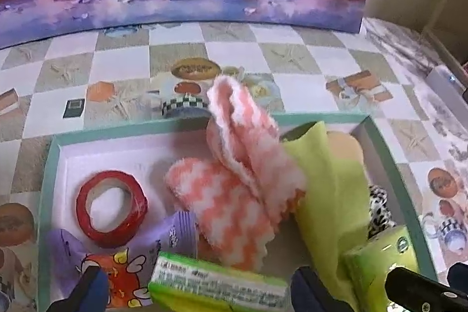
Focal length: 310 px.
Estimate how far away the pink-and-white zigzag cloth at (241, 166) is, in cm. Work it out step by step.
Actual span ≈ 9.5 cm
Endpoints: (202, 233), (271, 117)
Span in the image = √((271 - 202)² + (233 - 117)²) = 135 px
Depth = focal length × actual span / span in the image = 310 × 9.5 / 135 = 21.8 cm
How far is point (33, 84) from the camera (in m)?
0.295
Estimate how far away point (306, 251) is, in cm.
21.7
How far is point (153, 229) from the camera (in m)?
0.176
